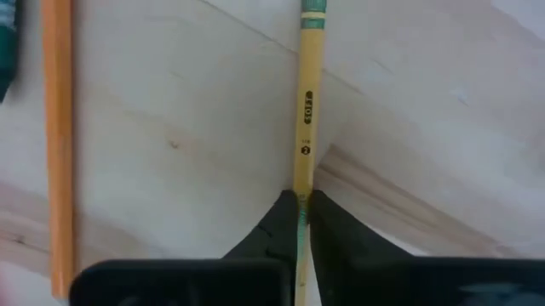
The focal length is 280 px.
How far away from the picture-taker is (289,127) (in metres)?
0.094

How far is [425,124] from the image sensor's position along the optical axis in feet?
0.314

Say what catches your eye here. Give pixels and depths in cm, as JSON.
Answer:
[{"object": "yellow pencil", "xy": [304, 93], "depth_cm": 8.9}, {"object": "orange pencil", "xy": [58, 145], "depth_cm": 9.2}]

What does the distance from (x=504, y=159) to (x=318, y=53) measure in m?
0.081

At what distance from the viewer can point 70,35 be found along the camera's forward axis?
0.083m

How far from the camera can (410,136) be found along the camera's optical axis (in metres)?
0.097

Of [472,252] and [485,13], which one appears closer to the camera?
[485,13]

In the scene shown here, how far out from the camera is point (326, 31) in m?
0.084

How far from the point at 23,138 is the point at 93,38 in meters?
0.043

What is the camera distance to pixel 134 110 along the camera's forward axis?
9.0cm

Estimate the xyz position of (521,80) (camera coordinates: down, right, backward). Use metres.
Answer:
(-0.025, 0.083, -0.092)

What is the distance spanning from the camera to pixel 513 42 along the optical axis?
0.088 meters

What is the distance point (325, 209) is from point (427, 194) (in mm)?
46

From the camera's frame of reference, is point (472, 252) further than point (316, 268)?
Yes

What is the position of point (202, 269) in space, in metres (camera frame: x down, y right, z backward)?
(0.014, -0.009, -0.035)

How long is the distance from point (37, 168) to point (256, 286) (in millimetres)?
101

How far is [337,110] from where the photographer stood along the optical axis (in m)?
0.093
